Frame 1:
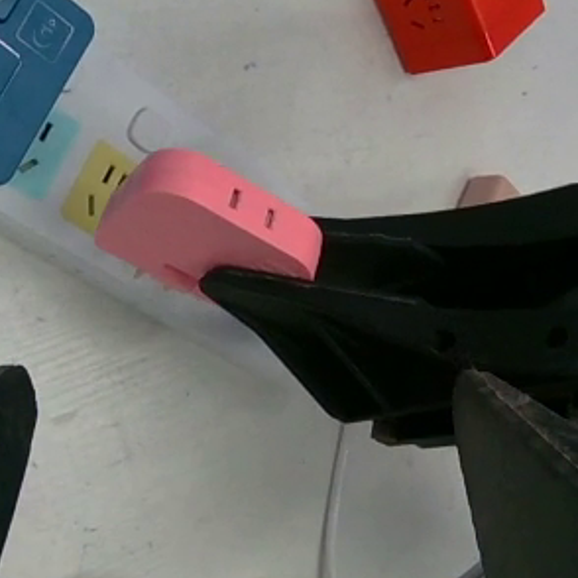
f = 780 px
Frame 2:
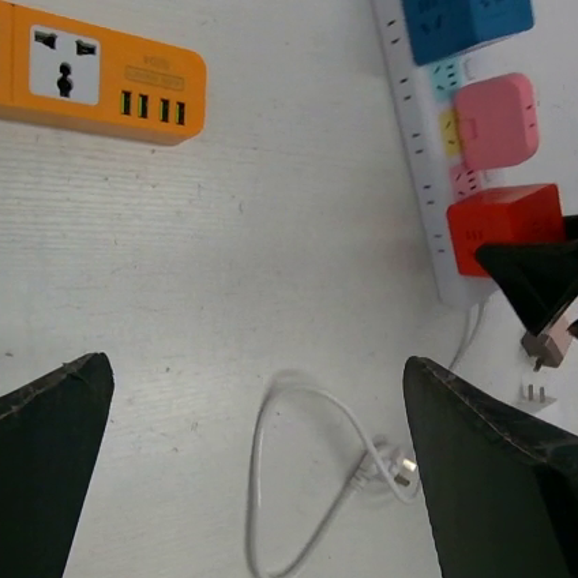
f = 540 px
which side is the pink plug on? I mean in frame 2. right
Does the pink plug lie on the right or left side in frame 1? left
